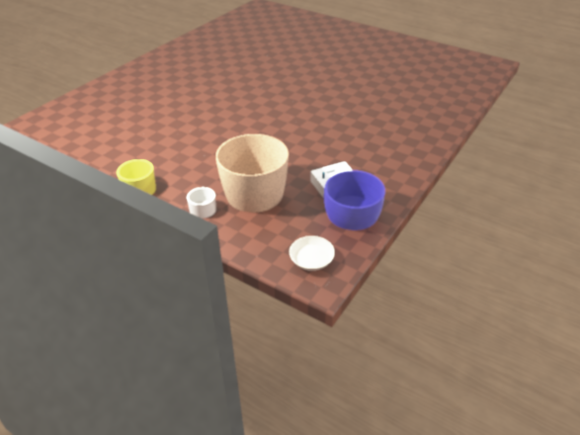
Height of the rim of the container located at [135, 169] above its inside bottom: 4.5 centimeters
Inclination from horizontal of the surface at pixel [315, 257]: 0 deg
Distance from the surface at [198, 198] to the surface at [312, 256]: 25.6 centimeters
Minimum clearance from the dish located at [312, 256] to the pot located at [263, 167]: 10.7 centimeters
